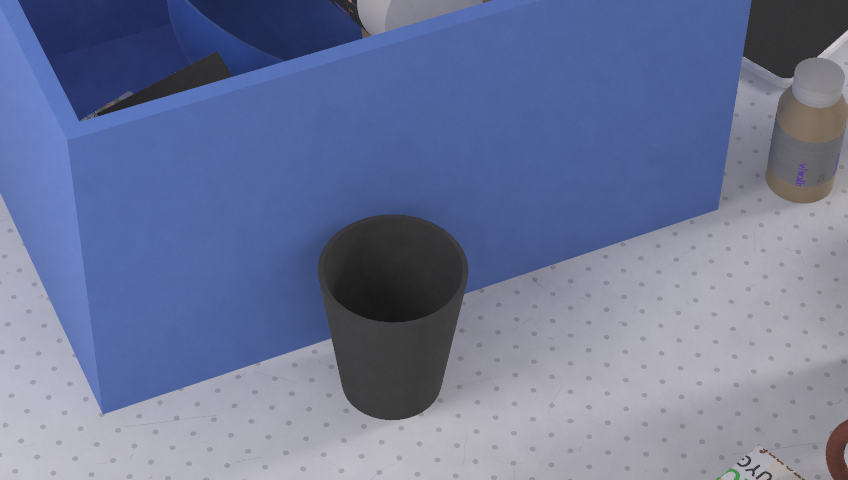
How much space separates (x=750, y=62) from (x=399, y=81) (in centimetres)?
36.4

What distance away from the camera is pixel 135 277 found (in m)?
1.278

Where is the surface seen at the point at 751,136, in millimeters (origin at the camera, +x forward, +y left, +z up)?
(1508, -208, 66)

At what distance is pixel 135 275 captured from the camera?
50.26 inches

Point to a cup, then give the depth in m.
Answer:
(392,288), 1.355 m

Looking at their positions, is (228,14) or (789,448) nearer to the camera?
(789,448)

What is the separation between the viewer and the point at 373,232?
4.352 ft

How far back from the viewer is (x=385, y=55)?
48.86 inches

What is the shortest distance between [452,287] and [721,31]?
0.212m

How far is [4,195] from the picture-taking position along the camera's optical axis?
1449 mm

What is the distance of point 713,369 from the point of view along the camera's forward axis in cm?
137.8

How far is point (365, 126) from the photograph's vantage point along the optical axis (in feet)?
4.175

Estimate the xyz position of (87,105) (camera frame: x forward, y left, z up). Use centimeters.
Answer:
(151.2, 21.4, 8.6)

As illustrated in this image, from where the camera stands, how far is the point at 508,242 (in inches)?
55.00

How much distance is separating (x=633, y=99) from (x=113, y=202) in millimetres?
313

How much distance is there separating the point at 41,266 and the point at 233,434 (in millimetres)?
161

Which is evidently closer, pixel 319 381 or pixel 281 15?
pixel 319 381

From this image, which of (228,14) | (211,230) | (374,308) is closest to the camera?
(211,230)
